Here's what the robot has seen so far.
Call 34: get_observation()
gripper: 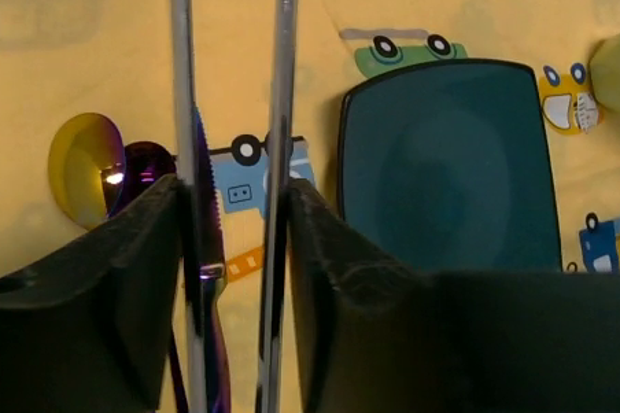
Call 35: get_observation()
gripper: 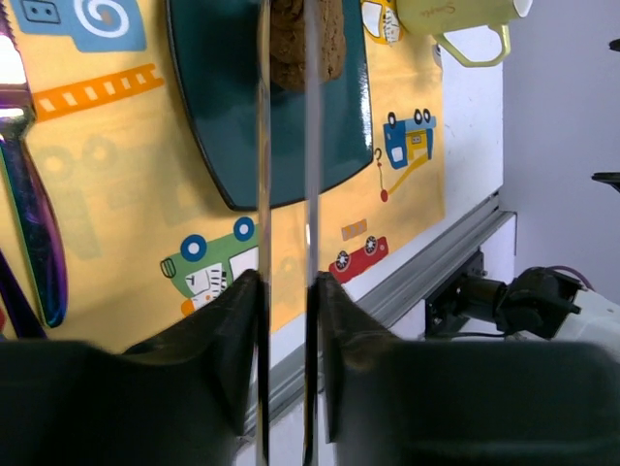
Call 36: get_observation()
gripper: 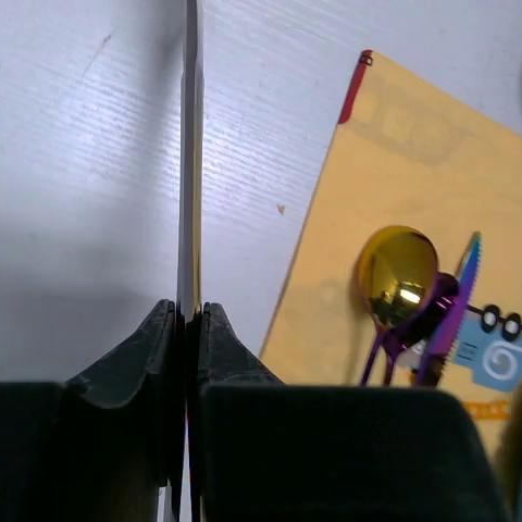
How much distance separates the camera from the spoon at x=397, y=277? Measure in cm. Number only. 22.2
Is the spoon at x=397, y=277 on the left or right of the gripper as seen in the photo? right
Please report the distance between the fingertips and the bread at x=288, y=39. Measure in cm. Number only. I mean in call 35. 14.7
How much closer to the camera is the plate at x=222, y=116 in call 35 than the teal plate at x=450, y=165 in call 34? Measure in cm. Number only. 12.2
